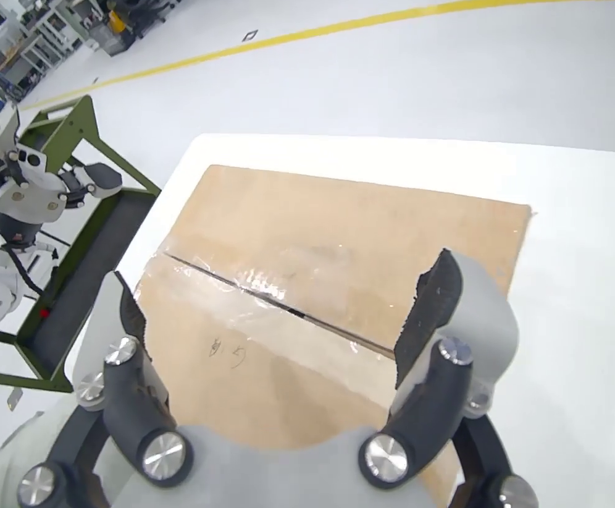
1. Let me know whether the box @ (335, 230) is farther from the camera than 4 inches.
Yep.
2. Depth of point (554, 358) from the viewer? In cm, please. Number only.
28.0
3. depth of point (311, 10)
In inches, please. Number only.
81.0
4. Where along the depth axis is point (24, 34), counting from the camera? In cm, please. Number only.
359.2
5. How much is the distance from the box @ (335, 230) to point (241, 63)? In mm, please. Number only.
2359
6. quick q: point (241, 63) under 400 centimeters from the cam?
Yep.
